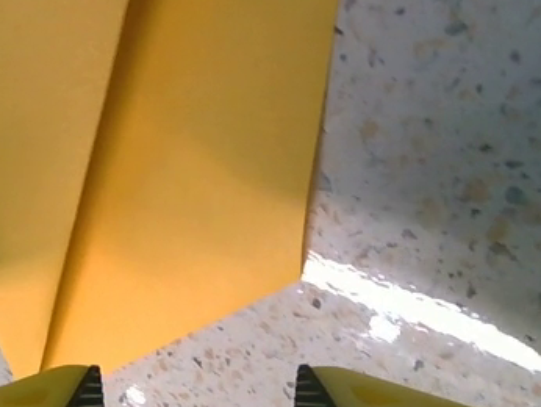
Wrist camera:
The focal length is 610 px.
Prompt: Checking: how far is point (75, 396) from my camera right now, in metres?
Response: Looks like 0.076 metres.

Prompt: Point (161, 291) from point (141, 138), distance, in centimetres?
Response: 3.9 centimetres

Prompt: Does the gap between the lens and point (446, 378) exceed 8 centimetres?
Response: yes

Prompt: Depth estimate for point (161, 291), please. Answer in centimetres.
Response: I'd say 15.2 centimetres.

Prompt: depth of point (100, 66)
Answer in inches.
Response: Roughly 5.5 inches from the viewpoint.

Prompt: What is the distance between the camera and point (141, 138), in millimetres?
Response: Maybe 140 millimetres.

